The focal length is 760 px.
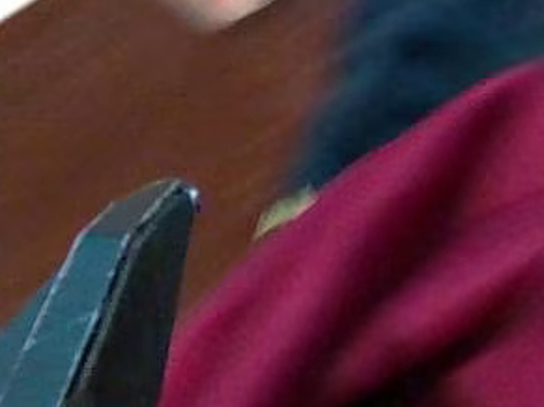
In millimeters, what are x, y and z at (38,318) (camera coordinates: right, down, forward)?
(-22, 11, 79)

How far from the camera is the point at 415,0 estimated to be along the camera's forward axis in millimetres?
296

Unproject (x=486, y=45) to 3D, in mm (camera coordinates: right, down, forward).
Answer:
(83, -61, 282)

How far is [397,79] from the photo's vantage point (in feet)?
0.97

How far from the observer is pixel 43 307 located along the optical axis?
8.0 centimetres

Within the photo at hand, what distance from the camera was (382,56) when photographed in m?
0.30

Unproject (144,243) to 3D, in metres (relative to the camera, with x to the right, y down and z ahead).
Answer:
(-0.014, 0.004, 0.090)

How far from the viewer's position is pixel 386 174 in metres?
0.20

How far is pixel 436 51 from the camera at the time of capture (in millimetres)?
290

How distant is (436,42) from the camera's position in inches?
11.45

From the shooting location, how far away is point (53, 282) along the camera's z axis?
8.4cm

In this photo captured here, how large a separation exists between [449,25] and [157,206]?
0.723 feet

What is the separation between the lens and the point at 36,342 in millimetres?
77
